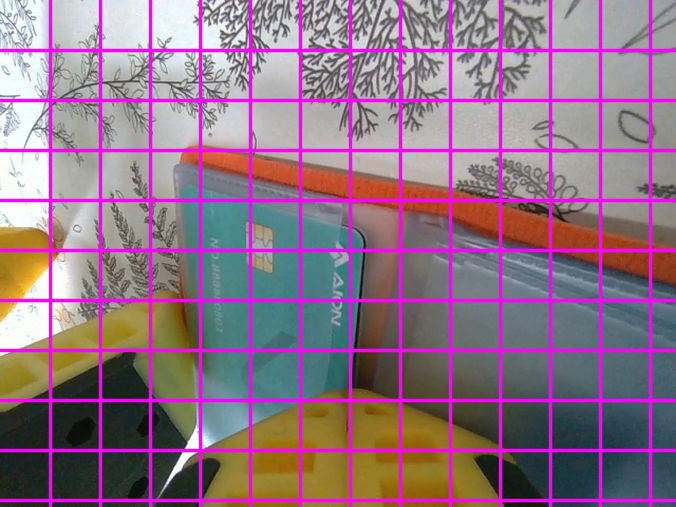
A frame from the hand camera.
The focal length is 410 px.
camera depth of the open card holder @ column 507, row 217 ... 7 centimeters
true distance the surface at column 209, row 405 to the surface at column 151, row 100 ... 9 centimeters
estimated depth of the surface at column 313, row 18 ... 8 centimeters
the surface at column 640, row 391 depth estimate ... 6 centimeters
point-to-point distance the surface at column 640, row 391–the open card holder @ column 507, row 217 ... 3 centimeters
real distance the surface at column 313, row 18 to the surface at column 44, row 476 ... 11 centimeters
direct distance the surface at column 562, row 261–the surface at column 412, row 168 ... 3 centimeters
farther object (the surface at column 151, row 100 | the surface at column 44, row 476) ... the surface at column 151, row 100
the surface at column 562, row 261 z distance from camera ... 7 centimeters
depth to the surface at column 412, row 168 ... 8 centimeters
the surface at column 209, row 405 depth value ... 13 centimeters
